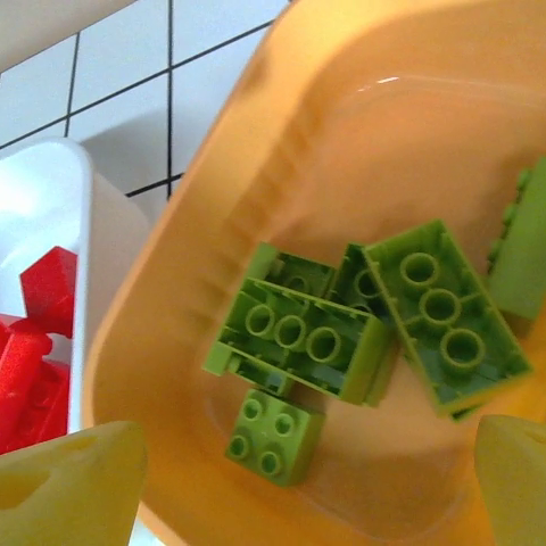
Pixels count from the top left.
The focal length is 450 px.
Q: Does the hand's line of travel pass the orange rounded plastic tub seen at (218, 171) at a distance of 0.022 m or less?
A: no
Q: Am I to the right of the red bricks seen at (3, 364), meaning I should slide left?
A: yes
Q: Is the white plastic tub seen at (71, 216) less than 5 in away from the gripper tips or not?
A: no
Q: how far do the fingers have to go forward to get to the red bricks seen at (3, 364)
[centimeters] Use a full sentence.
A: The forward offset of the red bricks seen at (3, 364) from the gripper's fingertips along the gripper's pointing direction is 10.7 cm.
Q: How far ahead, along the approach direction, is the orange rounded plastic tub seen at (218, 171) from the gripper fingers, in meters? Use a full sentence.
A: The along-axis distance from the fingertips to the orange rounded plastic tub seen at (218, 171) works out to 0.135 m.
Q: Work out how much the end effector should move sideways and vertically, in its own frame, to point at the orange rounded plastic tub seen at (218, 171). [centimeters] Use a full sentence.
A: In the tool frame, pointing the fingers straight at the orange rounded plastic tub seen at (218, 171) calls for a shift of 3.8 cm left and 2.5 cm up.
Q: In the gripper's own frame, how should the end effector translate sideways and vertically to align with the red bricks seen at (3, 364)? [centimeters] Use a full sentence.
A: To line the gripper up with the red bricks seen at (3, 364) in its own frame, it should move 14.6 cm left and 6.2 cm down.
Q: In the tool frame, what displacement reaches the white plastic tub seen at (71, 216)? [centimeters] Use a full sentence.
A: The hand-frame displacement from the fingertips to the white plastic tub seen at (71, 216) is 15.4 cm left, 2.4 cm down and 21.6 cm forward.
